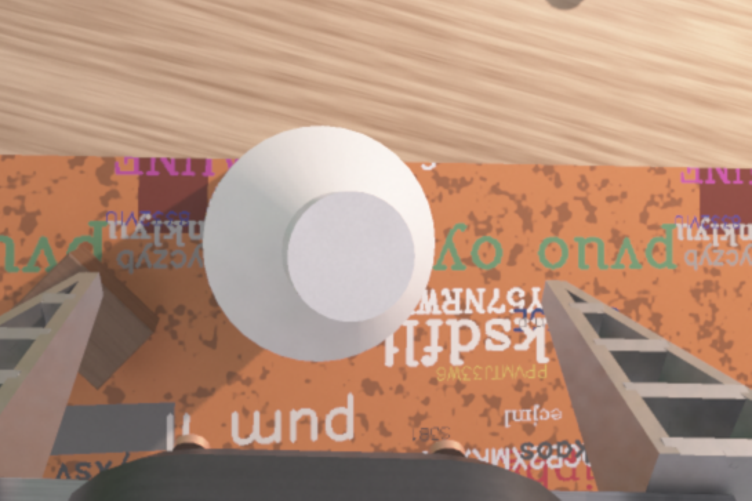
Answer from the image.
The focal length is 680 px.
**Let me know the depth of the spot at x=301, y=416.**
~29.6 cm.

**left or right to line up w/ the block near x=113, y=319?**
Left.

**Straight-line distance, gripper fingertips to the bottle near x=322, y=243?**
~1.1 cm.

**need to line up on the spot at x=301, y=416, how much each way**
0.8 cm left; 14.1 cm down.

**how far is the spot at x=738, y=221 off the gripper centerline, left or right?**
20.1 cm right.

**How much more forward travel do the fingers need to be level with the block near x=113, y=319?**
~7.6 cm.

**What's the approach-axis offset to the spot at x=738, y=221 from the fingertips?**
~16.3 cm.

